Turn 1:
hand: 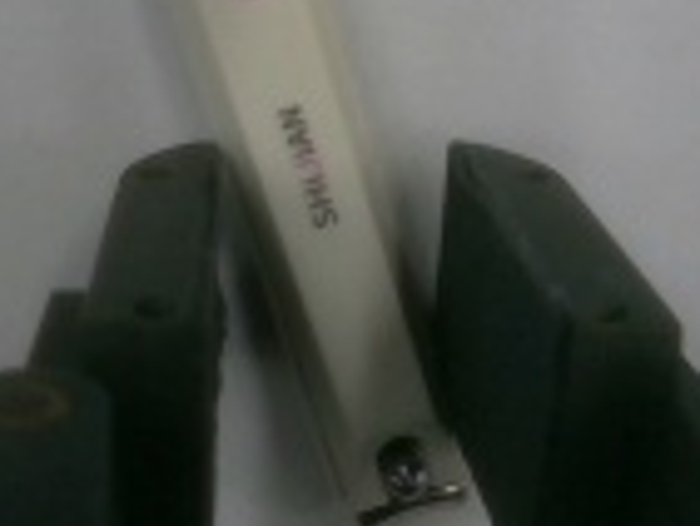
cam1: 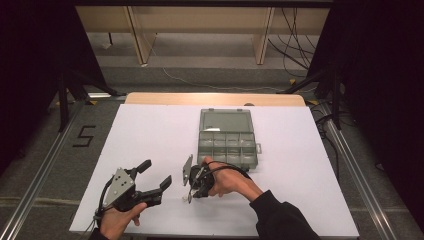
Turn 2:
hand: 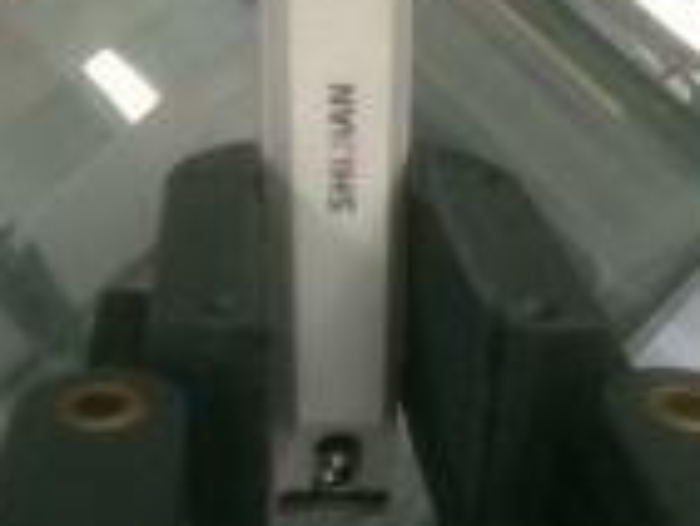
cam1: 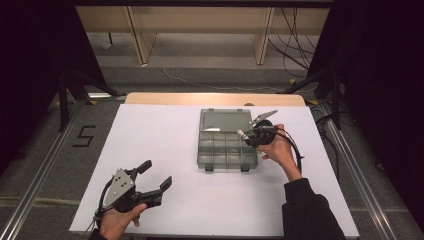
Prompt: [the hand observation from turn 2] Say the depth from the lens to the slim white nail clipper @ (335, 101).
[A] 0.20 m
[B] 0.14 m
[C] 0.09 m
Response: [C] 0.09 m

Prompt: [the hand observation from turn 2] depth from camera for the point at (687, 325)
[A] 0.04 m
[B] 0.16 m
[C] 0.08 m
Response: [B] 0.16 m

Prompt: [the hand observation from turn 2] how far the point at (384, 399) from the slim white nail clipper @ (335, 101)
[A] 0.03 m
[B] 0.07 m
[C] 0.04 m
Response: [A] 0.03 m

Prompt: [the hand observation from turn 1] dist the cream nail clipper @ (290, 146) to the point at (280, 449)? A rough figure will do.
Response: 0.03 m.

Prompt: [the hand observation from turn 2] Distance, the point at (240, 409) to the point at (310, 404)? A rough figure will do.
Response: 0.02 m.

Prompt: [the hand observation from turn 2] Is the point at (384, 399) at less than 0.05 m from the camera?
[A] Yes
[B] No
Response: [B] No

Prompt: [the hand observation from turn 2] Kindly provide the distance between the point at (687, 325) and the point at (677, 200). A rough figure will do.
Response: 0.02 m.

